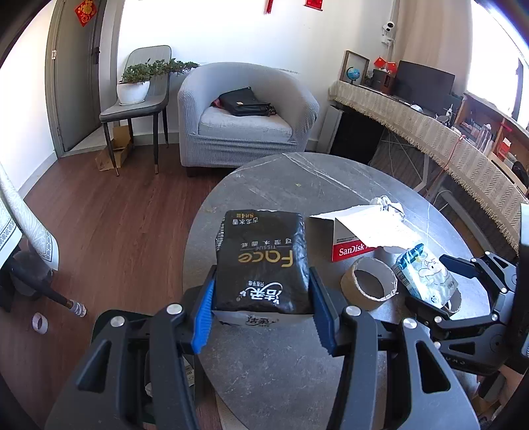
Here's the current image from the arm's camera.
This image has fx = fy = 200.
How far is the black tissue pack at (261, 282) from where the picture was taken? 9.9 centimetres
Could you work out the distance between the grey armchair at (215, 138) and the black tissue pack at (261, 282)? 95.4 centimetres
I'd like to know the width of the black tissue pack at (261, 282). 5.0 centimetres
